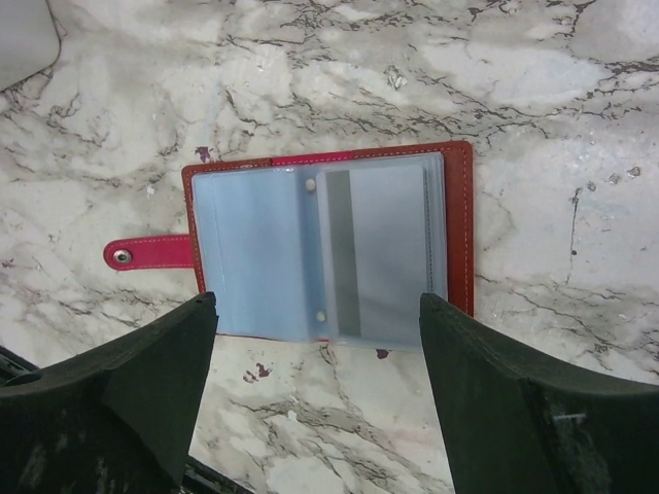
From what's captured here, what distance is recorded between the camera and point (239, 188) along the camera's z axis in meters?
0.217

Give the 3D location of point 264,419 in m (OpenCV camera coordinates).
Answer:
(-0.044, 0.109, 0.259)

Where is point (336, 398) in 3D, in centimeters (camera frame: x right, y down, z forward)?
(0.2, 8.8, 23.9)

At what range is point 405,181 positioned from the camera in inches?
7.28

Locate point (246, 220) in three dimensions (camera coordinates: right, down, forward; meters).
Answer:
(-0.047, -0.016, 0.219)

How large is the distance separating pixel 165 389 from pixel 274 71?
168 millimetres

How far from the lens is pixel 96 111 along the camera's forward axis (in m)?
0.251

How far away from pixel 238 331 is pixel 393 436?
109 millimetres

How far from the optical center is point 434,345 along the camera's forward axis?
12.7 cm

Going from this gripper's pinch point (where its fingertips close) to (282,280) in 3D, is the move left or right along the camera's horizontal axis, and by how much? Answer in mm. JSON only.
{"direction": "left", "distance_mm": 21}

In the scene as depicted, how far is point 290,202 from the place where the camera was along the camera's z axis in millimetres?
209

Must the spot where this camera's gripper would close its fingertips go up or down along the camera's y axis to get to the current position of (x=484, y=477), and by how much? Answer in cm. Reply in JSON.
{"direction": "down", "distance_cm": 3.0}

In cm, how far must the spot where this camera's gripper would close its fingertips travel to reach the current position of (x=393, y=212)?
6.5

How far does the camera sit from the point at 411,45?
187 mm

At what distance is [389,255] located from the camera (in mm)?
195

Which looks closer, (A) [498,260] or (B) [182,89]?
(A) [498,260]

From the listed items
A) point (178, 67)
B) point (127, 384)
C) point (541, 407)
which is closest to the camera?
point (541, 407)

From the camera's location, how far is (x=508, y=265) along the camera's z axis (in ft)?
0.635

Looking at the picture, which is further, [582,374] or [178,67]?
[178,67]

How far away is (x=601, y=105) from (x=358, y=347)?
0.517 ft

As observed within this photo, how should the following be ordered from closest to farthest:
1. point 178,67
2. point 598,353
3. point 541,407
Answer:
1. point 541,407
2. point 598,353
3. point 178,67

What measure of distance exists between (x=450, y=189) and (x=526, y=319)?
7.4 centimetres

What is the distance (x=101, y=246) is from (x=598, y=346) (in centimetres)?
29.9

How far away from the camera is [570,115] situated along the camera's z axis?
0.173 metres

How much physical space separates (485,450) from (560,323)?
13.1cm

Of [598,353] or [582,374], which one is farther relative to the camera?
[598,353]

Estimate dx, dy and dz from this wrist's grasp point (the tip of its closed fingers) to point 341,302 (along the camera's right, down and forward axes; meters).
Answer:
(0.010, 0.008, 0.062)
